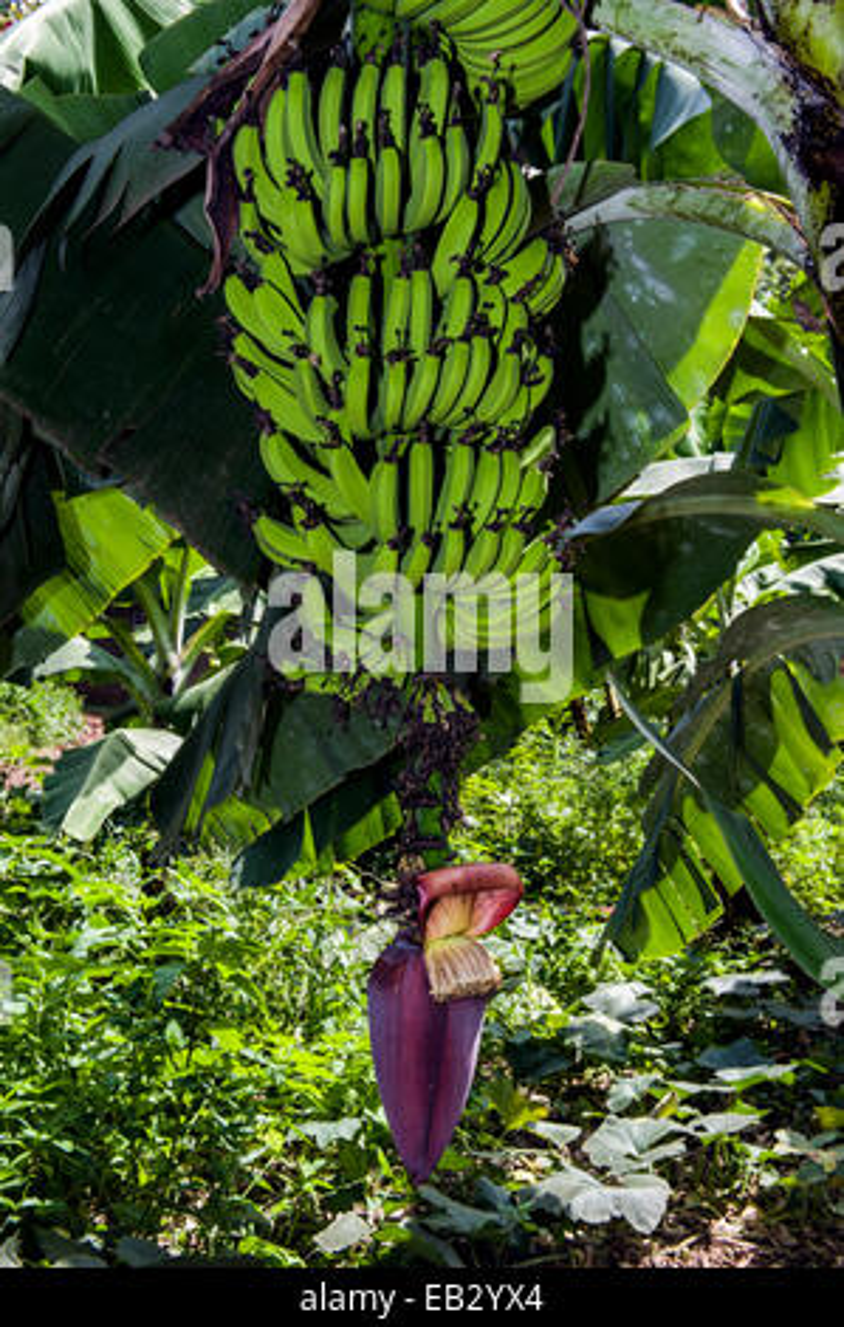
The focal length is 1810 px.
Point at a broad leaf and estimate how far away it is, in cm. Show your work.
Pixel: (88, 568)
Opposite edges: (18, 664), (136, 503)
Size in pixels = √((136 - 18)² + (664 - 503)²) = 200 px
Actual size ≈ 35.7 cm
Distance = focal length · actual size / size in pixels = 1810 · 35.7 / 200 = 323.1 cm
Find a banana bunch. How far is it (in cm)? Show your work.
Pixel: (399, 345)
Opposite edges: (371, 57), (422, 667)
Size in pixels = √((422 - 371)² + (667 - 57)²) = 612 px
Actual size ≈ 68.4 cm
Distance = focal length · actual size / size in pixels = 1810 · 68.4 / 612 = 202.3 cm
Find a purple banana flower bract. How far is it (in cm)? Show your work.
Pixel: (422, 1054)
Opposite edges: (410, 941), (430, 1173)
Size in pixels = √((430 - 410)² + (1173 - 941)²) = 233 px
Actual size ≈ 25.0 cm
Distance = focal length · actual size / size in pixels = 1810 · 25.0 / 233 = 194.2 cm
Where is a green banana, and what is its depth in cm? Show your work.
Pixel: (303, 128)
Opposite edges: (294, 69), (317, 196)
Size in pixels = √((317 - 294)² + (196 - 69)²) = 129 px
Actual size ≈ 14.2 cm
Distance = focal length · actual size / size in pixels = 1810 · 14.2 / 129 = 199.2 cm
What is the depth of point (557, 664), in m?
2.843
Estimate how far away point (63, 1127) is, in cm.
323.8
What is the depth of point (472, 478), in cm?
205.8
